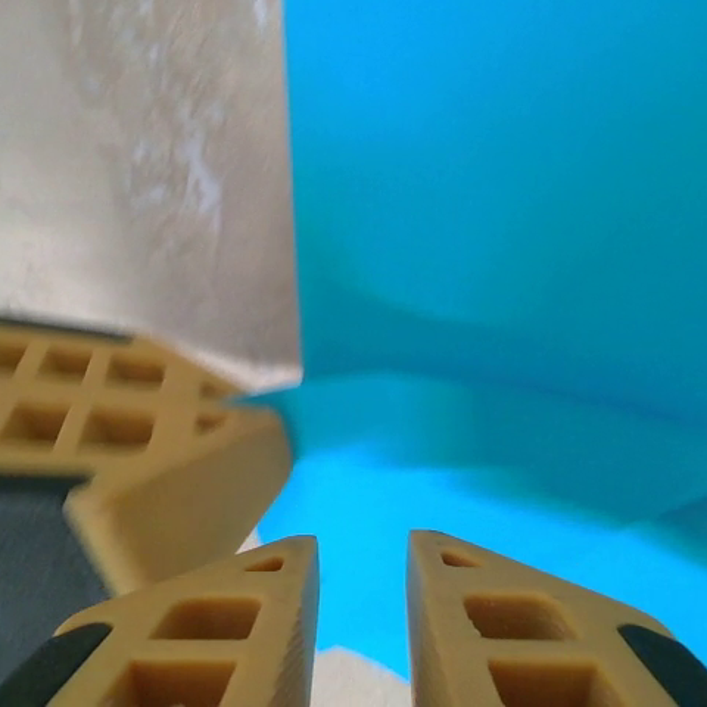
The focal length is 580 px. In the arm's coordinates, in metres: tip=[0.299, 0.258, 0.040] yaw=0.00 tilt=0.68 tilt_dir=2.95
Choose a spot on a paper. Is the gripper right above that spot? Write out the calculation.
Paper: pixel (557, 192)
Spot straight below the gripper: (451, 485)
Gap right in the picture: about 0.014 m
Gap up in the picture: about 0.056 m
Picture right, in the arm's axes = (cos(yaw), sin(yaw)) = (cos(0.00), sin(0.00)) = (1.000, 0.000)
Picture up, in the arm's axes = (-sin(yaw), cos(yaw)) = (0.000, 1.000)
Move = gap right * picture right + gap up * picture up = 0.014 * (1.000, 0.000) + 0.056 * (0.000, 1.000) = (0.014, 0.056) m
Goal = tip + move = (0.299, 0.258) + (0.014, 0.056) = (0.313, 0.314) m
Length of the move = sqrt(0.014^2 + 0.056^2) = 0.058 m
Lined up (within 0.02 m)? 0.058 >= 0.02, so no
